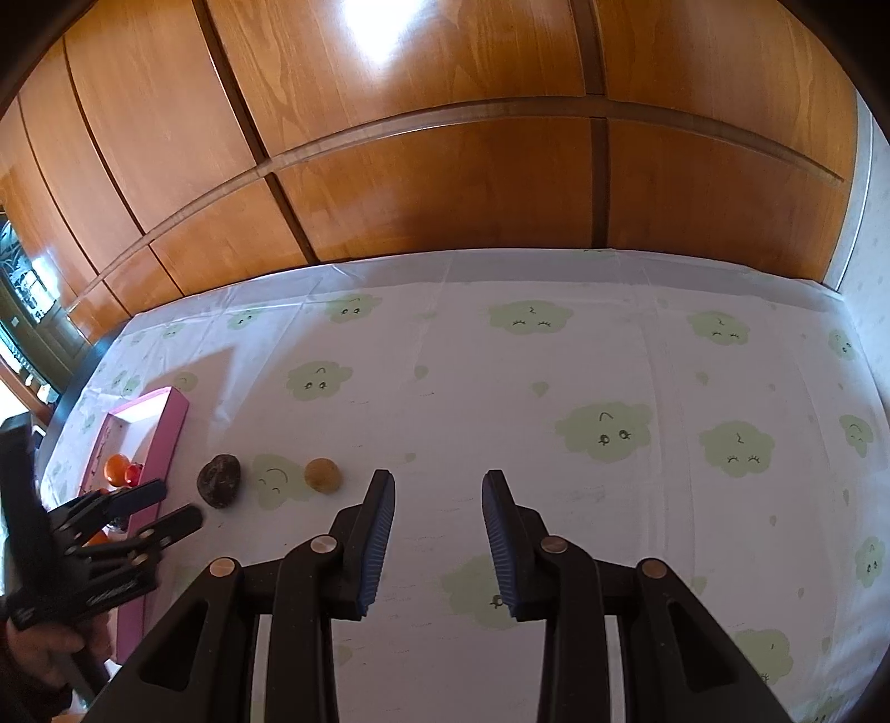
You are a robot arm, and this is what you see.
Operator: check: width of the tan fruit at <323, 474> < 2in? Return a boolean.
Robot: true
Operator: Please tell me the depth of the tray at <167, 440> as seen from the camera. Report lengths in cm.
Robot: 26.4cm
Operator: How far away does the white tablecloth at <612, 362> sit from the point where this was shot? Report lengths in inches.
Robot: 9.1in
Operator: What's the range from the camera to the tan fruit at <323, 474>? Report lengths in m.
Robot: 0.210m
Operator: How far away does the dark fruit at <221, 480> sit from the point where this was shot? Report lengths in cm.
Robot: 21.3cm
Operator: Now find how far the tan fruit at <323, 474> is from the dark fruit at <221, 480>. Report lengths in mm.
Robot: 89mm
